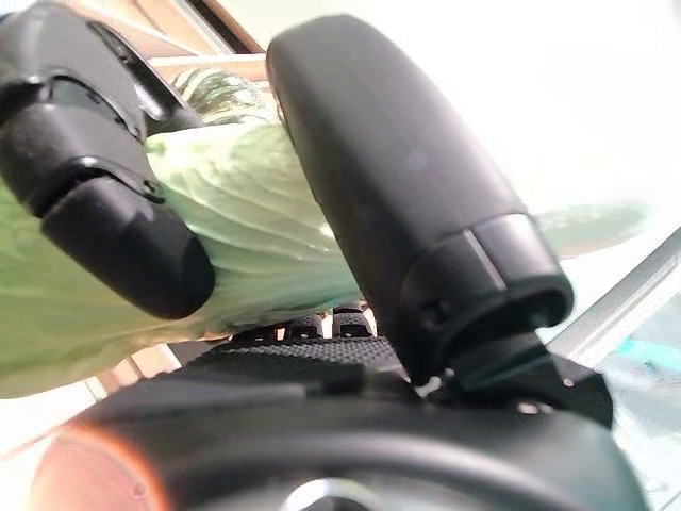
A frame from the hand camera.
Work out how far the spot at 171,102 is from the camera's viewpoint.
Roughly 155 mm.
